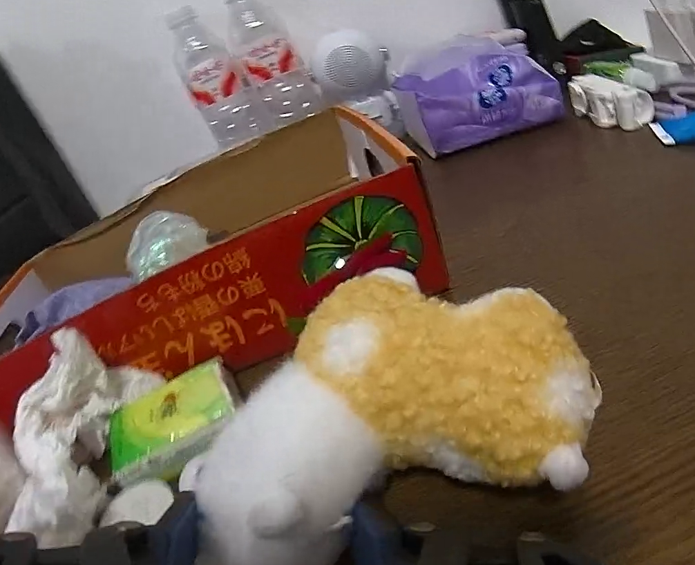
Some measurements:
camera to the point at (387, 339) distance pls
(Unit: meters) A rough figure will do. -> 0.15
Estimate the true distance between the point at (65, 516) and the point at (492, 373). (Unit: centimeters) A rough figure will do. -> 17
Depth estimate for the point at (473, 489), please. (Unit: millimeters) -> 158
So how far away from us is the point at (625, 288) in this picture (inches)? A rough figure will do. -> 9
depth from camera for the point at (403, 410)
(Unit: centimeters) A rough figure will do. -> 14
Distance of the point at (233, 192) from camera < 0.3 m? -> no
